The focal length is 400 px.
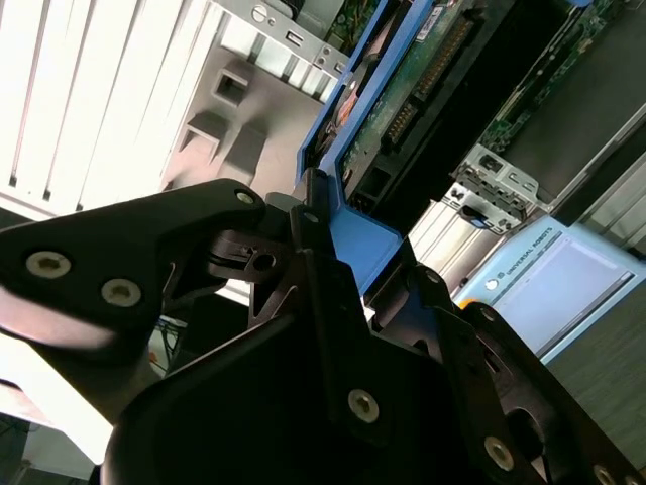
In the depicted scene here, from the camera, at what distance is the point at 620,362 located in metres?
1.885

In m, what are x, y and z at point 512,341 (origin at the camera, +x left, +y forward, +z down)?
(-0.054, 0.113, 0.029)

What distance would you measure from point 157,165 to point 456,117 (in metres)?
0.438

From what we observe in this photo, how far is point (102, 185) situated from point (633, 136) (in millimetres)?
551

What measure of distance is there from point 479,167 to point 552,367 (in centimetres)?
199.1

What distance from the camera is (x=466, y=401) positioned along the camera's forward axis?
7.8 cm

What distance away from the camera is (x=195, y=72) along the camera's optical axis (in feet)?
1.422

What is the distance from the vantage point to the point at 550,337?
61.5 centimetres

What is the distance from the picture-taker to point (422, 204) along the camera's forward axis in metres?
0.138

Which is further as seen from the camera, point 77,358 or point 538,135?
point 538,135

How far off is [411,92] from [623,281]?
598mm

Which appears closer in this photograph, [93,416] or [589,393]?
[93,416]

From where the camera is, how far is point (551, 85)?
0.432 metres

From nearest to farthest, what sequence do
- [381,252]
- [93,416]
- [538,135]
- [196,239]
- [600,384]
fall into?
[93,416]
[196,239]
[381,252]
[538,135]
[600,384]

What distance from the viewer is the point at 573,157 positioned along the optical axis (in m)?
0.345

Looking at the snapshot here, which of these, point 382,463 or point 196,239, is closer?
point 382,463

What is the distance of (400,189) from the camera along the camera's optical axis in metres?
0.136

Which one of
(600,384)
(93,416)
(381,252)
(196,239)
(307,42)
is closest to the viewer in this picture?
(93,416)

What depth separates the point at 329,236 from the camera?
0.376ft

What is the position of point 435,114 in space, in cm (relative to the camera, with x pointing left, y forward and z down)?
(-3.6, 12.5, -4.0)

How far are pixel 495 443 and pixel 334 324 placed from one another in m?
0.036

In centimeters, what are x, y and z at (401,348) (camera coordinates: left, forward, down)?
(-1.8, 9.1, 2.5)
